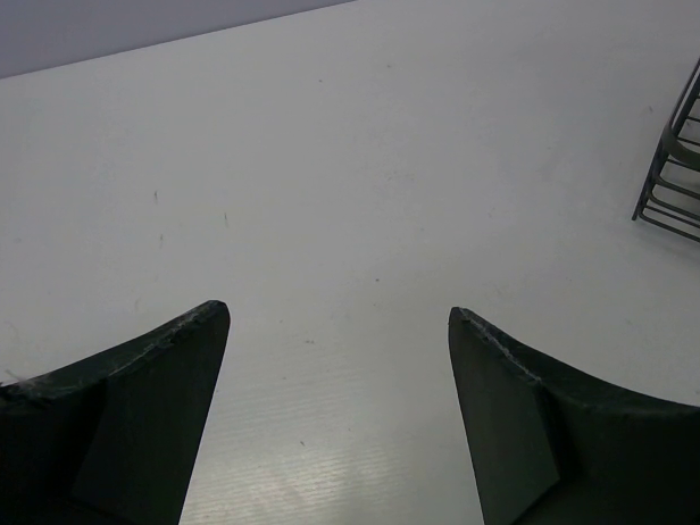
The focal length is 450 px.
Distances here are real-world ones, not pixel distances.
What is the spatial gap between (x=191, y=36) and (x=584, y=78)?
481 millimetres

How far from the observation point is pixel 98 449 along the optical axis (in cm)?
7.7

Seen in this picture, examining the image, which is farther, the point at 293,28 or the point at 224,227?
the point at 293,28

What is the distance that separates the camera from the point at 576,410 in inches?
2.51

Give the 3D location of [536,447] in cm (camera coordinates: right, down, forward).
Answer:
(3.2, 3.2, 7.6)

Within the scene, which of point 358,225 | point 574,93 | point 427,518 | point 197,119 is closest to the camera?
point 427,518

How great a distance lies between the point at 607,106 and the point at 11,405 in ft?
1.722

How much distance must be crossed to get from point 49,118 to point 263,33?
0.279 m

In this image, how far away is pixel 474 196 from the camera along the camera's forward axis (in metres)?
0.411

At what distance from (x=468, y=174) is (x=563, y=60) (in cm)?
19.5

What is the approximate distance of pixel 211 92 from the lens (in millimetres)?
522

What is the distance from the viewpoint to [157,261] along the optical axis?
412mm

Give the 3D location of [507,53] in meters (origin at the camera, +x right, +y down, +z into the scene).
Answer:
(0.178, -0.236, 0.502)

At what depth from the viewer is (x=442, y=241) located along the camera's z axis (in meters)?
0.390

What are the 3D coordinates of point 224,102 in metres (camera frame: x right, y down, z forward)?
(-0.144, -0.183, 0.511)

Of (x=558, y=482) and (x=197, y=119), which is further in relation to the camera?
(x=197, y=119)

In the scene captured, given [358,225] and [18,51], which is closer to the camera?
[358,225]

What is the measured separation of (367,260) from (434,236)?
63 mm

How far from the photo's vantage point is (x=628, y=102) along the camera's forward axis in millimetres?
447

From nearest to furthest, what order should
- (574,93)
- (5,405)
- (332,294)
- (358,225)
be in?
(5,405)
(332,294)
(358,225)
(574,93)

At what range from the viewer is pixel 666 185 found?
38.1 cm

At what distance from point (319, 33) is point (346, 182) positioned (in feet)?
0.802

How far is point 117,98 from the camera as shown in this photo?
537 millimetres
